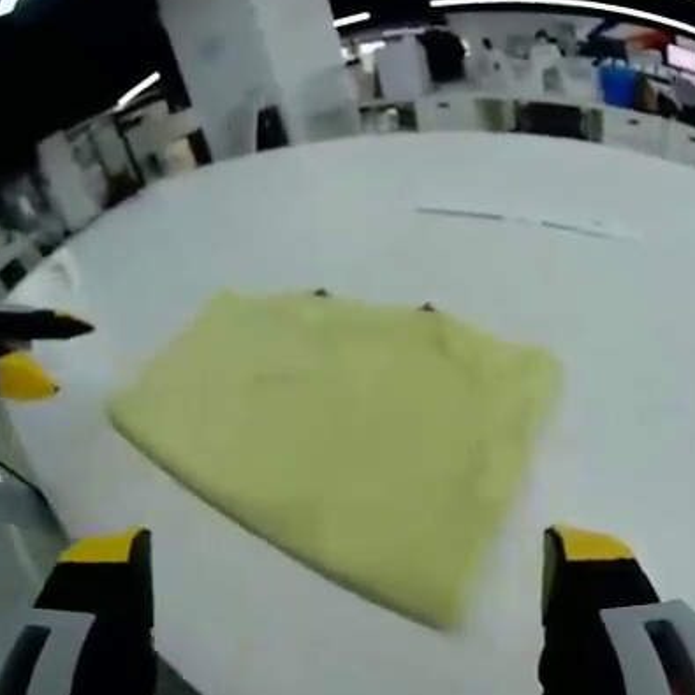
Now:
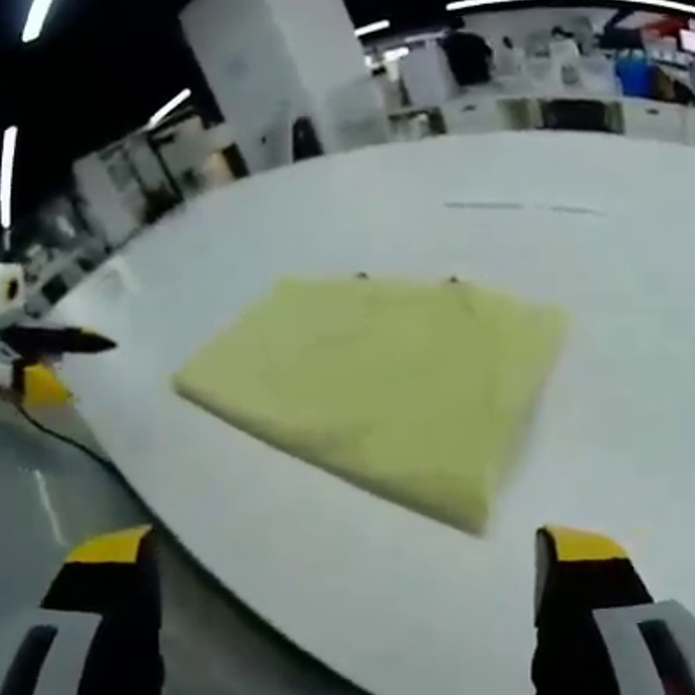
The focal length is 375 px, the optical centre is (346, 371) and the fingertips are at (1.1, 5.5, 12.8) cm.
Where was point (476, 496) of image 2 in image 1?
[453, 588]
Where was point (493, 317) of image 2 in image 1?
[472, 358]
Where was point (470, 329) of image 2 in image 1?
[446, 374]
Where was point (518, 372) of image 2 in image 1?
[503, 436]
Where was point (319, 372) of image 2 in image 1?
[267, 417]
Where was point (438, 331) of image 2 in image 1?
[408, 374]
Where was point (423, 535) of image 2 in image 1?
[390, 630]
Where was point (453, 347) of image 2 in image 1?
[425, 397]
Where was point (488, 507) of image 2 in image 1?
[467, 599]
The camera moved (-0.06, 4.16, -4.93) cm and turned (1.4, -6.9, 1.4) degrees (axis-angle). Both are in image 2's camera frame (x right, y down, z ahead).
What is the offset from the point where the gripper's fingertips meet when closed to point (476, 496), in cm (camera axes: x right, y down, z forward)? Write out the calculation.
Same point in image 1: (453, 588)
Lens distortion: too large to triangulate
Depth by eye ≈ 19.1 cm
Right of the camera ≈ 7.2 cm
Down from the camera ≈ 6.9 cm
From the fingertips = (right, down, depth) - fingertips = (7.2, 6.9, 19.1) - (1.1, 5.5, 12.8) = (6.1, 1.4, 6.3) cm
Would the fingertips close on that exact spot? no
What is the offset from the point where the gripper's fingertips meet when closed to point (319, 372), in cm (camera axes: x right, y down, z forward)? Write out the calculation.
Same point in image 1: (267, 417)
Lens distortion: small
Corrected for the turn = (267, 417) rotated by (-1.4, 6.9, -1.4) degrees = (314, 427)
Parallax in y = 427 - 372 = 55 px
Pixels from centre = 427 - 371 = 56 px
Depth = (focal length · move down - pixels from centre · move ahead) / parallax = (375 · 4.16 - 56 · (-4.93)) / 55 = (1560 - (-276.08)) / 55 = 1836.08 / 55 = 33.4 cm
Right of the camera = (x - centre x) · depth / focal length = (319 - 346) · 33.4 / 375 = -2.4 cm
Down from the camera = (y - centre y) · depth / focal length = (372 - 371) · 33.4 / 375 = 0.1 cm
From the fingertips = (right, down, depth) - fingertips = (-2.4, 0.1, 33.4) - (1.1, 5.5, 12.8) = (-3.5, -5.4, 20.6) cm
Would the fingertips close on that exact spot? no
